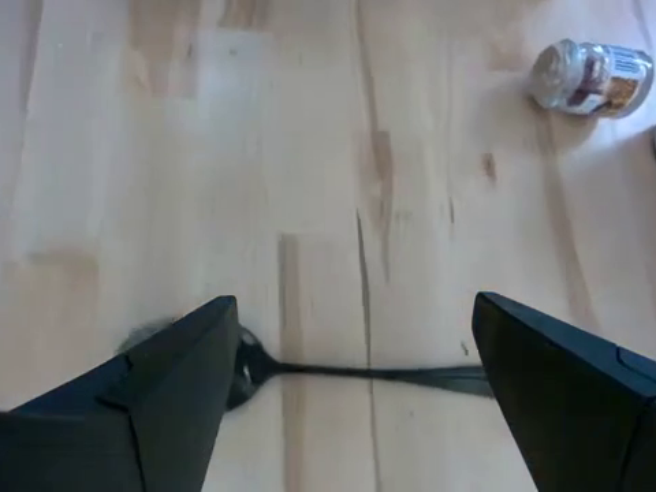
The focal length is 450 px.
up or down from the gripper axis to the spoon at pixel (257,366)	Down
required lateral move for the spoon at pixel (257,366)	Left
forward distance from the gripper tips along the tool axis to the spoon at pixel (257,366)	7.9 centimetres
